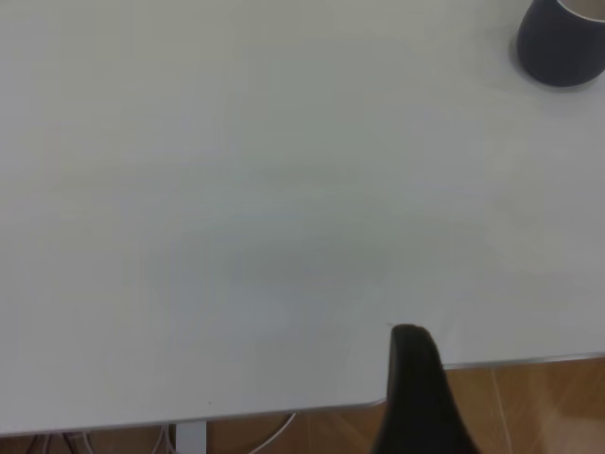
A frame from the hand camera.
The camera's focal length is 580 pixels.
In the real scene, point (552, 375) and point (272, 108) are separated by 1200 mm, point to point.
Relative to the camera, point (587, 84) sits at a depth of 522 mm.
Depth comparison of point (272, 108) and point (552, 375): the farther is point (552, 375).
